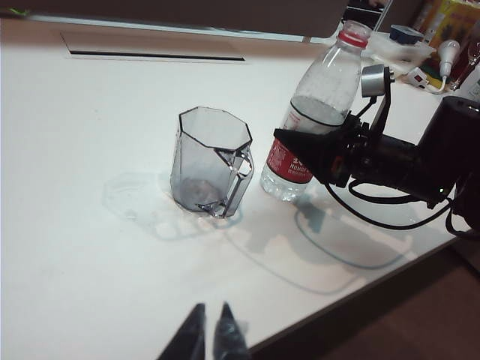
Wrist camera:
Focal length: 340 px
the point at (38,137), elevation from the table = 0 inches
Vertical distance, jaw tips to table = 8 inches
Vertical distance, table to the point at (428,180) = 5 inches
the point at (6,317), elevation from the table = 0 inches
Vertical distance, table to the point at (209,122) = 4 inches
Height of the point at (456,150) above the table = 7 inches
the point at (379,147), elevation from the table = 5 inches
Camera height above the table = 12 inches
